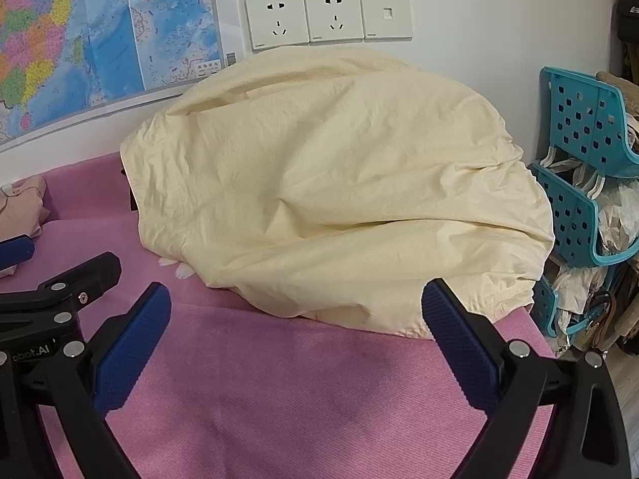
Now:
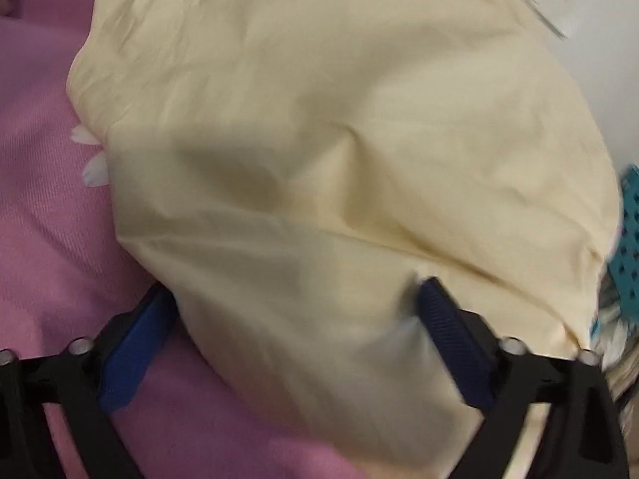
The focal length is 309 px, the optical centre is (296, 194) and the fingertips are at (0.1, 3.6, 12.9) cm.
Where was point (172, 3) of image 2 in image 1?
[176, 178]
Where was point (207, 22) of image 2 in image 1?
[199, 181]
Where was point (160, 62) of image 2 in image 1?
[187, 210]
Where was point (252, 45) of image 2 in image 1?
[226, 182]
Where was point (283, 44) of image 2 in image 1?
[239, 174]
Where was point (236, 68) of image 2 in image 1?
[224, 196]
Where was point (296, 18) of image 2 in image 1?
[236, 160]
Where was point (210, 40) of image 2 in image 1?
[205, 188]
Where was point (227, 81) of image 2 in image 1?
[223, 204]
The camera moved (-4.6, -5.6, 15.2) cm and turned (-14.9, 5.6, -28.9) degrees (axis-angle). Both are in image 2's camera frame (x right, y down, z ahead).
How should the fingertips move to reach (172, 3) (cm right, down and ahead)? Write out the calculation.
Match in image 1: (176, 178)
Lens distortion: too large to triangulate
Depth by eye: about 14.7 cm
Right of the camera: about -7.3 cm
Down from the camera: about -11.3 cm
Offset = (right, down, depth) - fingertips = (-7.3, -11.3, 14.7) - (0.1, 3.6, 12.9) = (-7.4, -14.9, 1.8) cm
Would closing now pinch that exact spot? no
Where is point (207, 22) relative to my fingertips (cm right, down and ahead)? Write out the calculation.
Match in image 1: (199, 181)
Lens distortion: too large to triangulate
Depth by eye: about 14.3 cm
Right of the camera: about -4.8 cm
Down from the camera: about -9.2 cm
Offset = (right, down, depth) - fingertips = (-4.8, -9.2, 14.3) - (0.1, 3.6, 12.9) = (-4.9, -12.8, 1.4) cm
Would closing now pinch that exact spot? no
